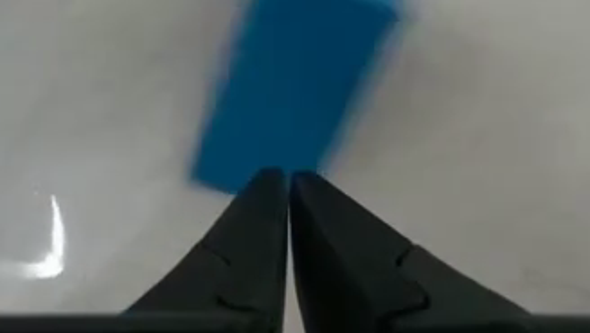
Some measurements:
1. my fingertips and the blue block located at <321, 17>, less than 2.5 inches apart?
Yes
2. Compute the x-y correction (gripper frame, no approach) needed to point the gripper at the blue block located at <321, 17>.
0.3 inches to the right; 1.1 inches up
